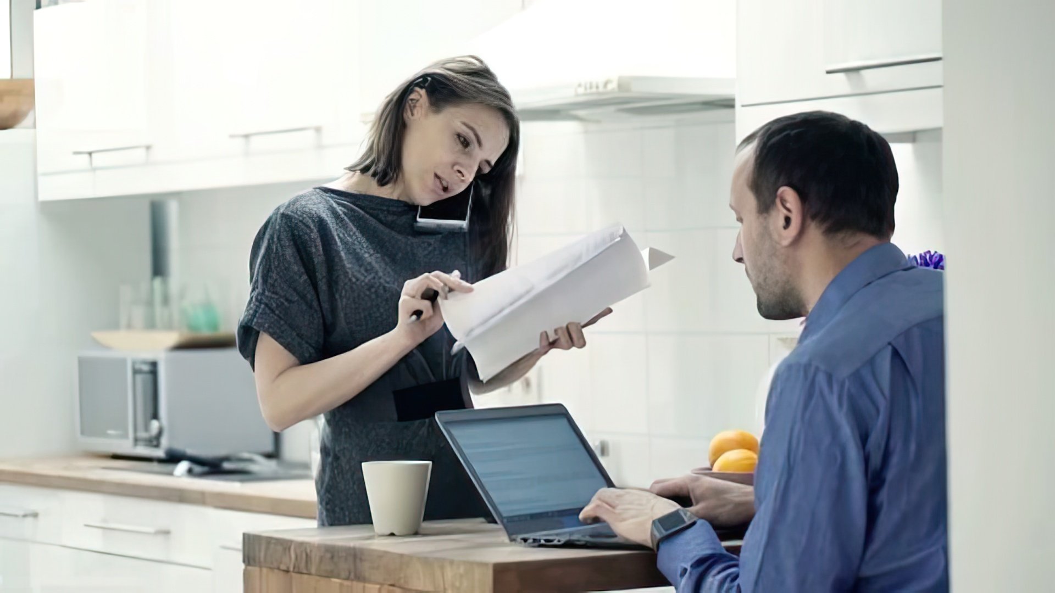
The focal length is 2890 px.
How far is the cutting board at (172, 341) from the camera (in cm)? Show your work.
Opposite edges: (96, 340), (235, 340)
True span ~ 35.1 cm
Span in pixels = 235 - 96 = 139 px
Depth = focal length * true span / span in pixels = 2890 * 35.1 / 139 = 729.8 cm
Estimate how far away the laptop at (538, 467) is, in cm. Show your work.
Opposite edges: (436, 415), (641, 548)
True span ~ 32.4 cm
Span in pixels = sqrt((641 - 436)**2 + (548 - 415)**2) = 244 px
Depth = focal length * true span / span in pixels = 2890 * 32.4 / 244 = 383.8 cm
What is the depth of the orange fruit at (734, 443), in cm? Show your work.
Opposite edges: (708, 453), (757, 439)
True span ~ 7.7 cm
Span in pixels = sqrt((757 - 708)**2 + (453 - 439)**2) = 51 px
Depth = focal length * true span / span in pixels = 2890 * 7.7 / 51 = 436.3 cm
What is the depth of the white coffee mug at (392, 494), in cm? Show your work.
Opposite edges: (396, 460), (396, 536)
True span ~ 10.0 cm
Span in pixels = 536 - 460 = 76 px
Depth = focal length * true span / span in pixels = 2890 * 10.0 / 76 = 380.3 cm
